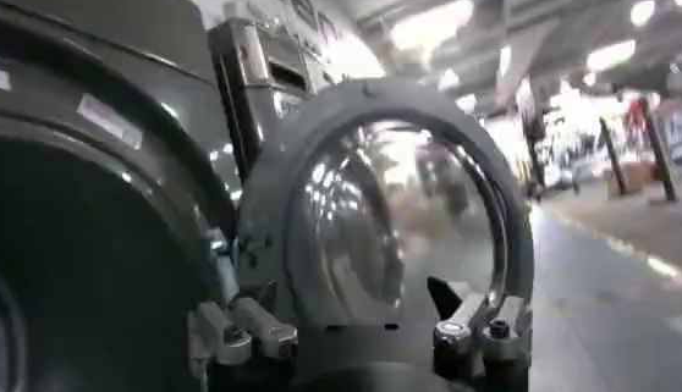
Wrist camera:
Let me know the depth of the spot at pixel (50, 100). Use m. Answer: The camera is 0.343 m from the spot at pixel (50, 100).
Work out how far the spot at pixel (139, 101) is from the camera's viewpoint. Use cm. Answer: Close to 42.3 cm.
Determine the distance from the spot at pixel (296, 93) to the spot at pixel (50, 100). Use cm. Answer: I'd say 52.8 cm.
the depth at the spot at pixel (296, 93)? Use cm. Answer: That's 82.9 cm.
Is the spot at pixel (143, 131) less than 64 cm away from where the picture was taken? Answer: Yes.
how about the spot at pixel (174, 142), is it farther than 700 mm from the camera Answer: No.
